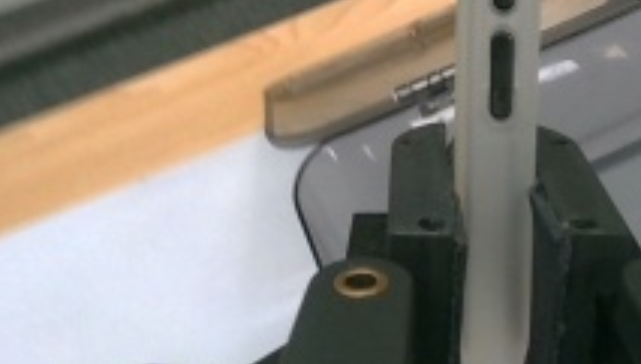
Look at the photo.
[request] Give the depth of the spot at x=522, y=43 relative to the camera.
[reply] 3.3 in
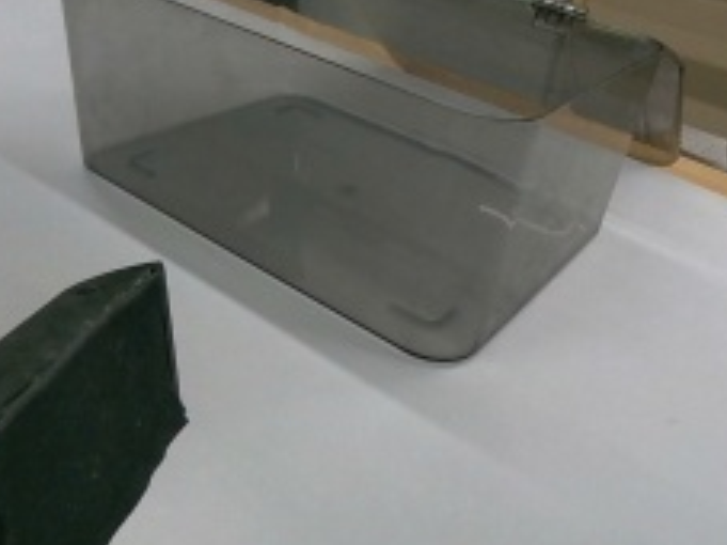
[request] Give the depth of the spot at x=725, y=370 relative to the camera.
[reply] 10.7 in
